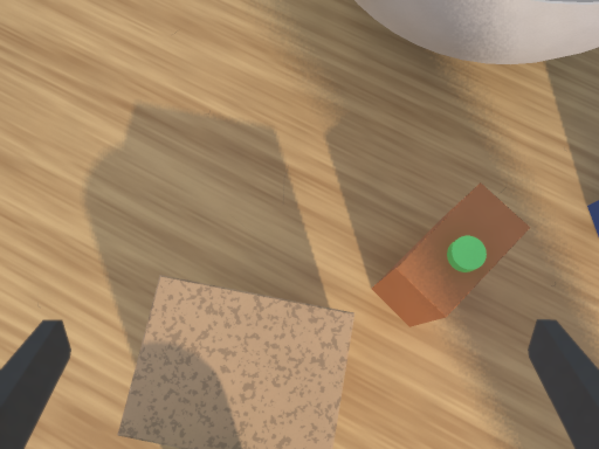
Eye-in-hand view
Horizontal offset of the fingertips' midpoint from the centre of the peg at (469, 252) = 9.0 cm
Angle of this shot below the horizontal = 75°
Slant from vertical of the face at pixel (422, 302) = 1°
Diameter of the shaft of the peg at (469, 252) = 1.6 cm
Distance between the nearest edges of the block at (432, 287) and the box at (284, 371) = 3.2 cm
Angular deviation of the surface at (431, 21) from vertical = 9°
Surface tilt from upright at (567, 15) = 1°
